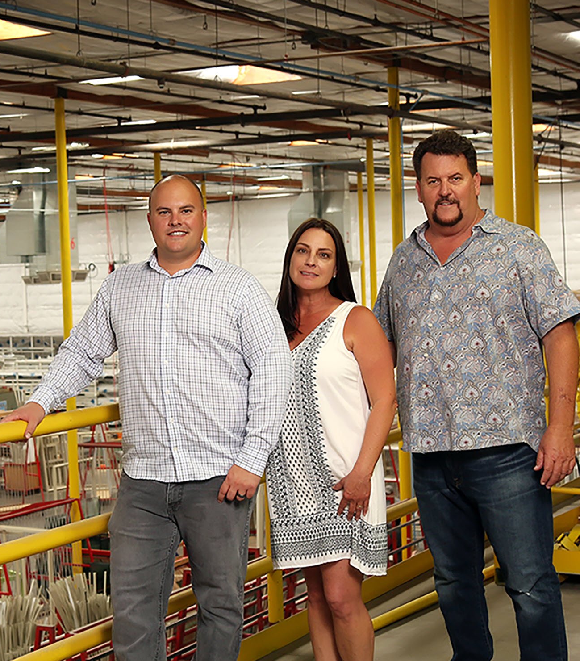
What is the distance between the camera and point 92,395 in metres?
13.6

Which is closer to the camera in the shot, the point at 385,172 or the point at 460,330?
the point at 460,330

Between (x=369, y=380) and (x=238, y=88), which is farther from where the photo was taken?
(x=238, y=88)

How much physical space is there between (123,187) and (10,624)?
1162cm

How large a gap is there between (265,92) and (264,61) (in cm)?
68

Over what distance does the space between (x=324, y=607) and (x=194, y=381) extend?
807 mm

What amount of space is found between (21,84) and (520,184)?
24.0ft

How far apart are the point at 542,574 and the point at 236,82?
697 centimetres

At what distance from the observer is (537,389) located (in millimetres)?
2563

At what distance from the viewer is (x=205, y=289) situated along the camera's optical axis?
253 centimetres

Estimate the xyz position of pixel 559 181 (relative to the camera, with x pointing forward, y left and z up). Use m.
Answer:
(11.88, -3.31, 1.84)

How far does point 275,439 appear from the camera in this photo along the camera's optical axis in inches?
97.3

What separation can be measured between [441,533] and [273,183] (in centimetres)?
1349

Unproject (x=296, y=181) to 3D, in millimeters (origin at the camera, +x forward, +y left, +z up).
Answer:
(15326, -99, 2369)

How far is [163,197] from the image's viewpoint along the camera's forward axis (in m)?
2.55

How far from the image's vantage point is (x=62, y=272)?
1048 cm

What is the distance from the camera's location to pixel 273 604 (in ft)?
11.8

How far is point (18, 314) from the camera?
50.0 feet

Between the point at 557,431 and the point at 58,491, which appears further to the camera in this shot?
the point at 58,491

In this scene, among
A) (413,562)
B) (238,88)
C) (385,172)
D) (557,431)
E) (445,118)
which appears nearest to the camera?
(557,431)

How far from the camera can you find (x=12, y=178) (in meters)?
13.0

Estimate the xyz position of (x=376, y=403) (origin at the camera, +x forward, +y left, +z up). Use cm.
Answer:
(262, -23, -20)

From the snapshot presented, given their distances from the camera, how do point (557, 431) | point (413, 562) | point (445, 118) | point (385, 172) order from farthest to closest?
point (385, 172) → point (445, 118) → point (413, 562) → point (557, 431)
